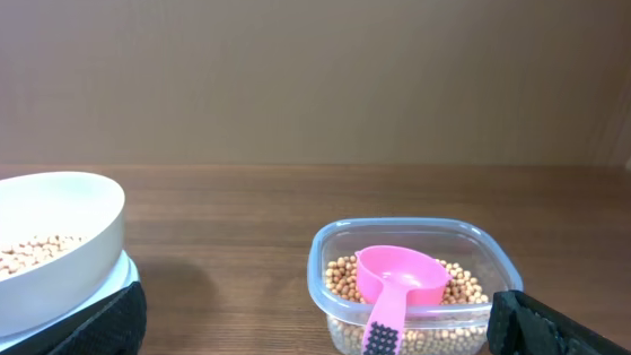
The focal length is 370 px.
Can you tell me whether the spot at pixel 5,288 or the spot at pixel 300,2 is closer to the camera?
(A) the spot at pixel 5,288
(B) the spot at pixel 300,2
A
How far is the spot at pixel 484,153 from where the picture was taken?
(A) 451 mm
(B) 636 mm
B
which one is more distant the spot at pixel 436,354 or the spot at pixel 137,9
(A) the spot at pixel 436,354
(B) the spot at pixel 137,9
B
If you measured straight from the spot at pixel 484,153 to the spot at pixel 436,354 with a ruler, what would you get?
(A) 451 mm
(B) 153 mm
(C) 315 mm
(D) 219 mm
A
